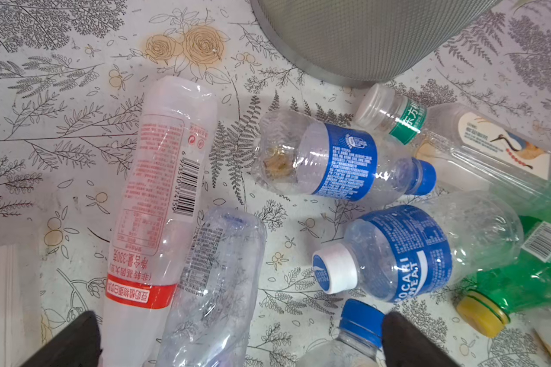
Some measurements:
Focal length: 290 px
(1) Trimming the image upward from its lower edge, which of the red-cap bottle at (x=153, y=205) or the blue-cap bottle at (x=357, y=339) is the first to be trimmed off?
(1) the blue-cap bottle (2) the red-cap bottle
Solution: (1)
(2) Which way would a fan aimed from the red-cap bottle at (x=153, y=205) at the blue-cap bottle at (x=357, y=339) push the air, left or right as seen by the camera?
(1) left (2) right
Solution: (2)
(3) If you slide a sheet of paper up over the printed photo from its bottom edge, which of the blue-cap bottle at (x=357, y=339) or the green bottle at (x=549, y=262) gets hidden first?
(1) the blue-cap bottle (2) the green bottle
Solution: (1)
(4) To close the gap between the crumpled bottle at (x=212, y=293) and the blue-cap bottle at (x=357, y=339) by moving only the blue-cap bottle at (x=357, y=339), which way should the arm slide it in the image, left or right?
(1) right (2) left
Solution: (2)
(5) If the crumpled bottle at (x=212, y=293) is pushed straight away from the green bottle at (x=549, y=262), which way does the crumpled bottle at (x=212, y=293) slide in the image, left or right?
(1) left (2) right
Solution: (1)
